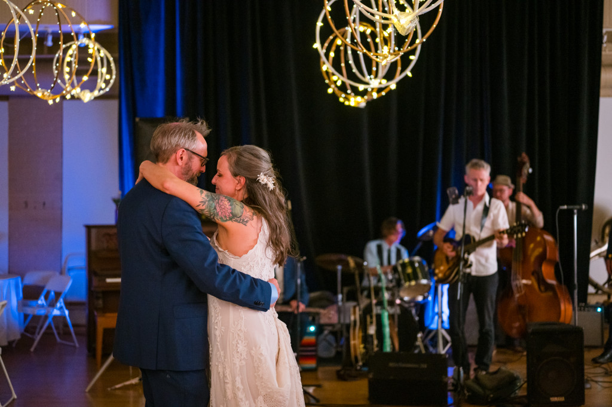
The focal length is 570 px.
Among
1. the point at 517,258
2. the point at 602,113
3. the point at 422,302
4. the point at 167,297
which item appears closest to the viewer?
the point at 167,297

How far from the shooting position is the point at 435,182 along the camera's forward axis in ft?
21.8

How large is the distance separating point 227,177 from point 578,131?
5.63m

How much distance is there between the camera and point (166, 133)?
224 cm

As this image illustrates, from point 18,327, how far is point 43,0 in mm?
4263

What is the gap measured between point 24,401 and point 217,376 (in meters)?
3.01

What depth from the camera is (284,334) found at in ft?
7.77

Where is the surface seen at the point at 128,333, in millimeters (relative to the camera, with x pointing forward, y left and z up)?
(2152, 667, -491)

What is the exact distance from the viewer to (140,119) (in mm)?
5609

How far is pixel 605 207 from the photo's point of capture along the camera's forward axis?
7246mm

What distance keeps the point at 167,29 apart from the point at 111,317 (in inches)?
133

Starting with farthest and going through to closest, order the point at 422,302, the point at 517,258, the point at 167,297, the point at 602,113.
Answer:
the point at 602,113
the point at 422,302
the point at 517,258
the point at 167,297

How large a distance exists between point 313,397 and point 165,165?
288cm

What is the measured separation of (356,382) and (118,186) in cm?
424

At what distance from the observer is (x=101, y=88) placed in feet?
23.7

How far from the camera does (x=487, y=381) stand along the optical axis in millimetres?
4355

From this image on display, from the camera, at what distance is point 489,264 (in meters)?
4.98

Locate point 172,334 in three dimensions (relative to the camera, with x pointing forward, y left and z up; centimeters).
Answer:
(210, 49, -48)

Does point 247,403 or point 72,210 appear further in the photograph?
point 72,210

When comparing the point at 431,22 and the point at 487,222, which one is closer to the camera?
the point at 487,222

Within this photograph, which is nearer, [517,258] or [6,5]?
[517,258]

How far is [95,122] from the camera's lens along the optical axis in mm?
7582

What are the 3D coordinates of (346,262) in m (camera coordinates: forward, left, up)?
(5.33, -0.38, -0.55)
